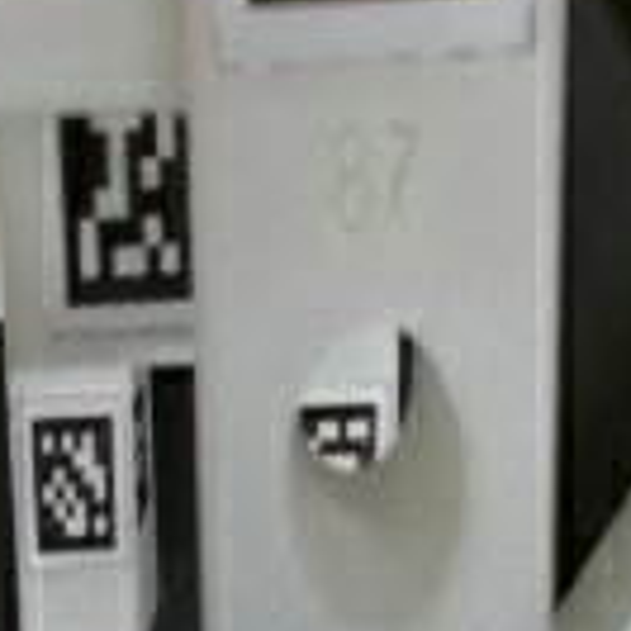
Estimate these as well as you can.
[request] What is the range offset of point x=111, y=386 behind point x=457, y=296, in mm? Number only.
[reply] 125
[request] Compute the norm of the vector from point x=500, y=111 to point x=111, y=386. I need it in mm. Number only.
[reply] 145
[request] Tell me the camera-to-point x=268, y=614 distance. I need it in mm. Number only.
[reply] 67
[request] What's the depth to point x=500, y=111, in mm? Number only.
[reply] 62
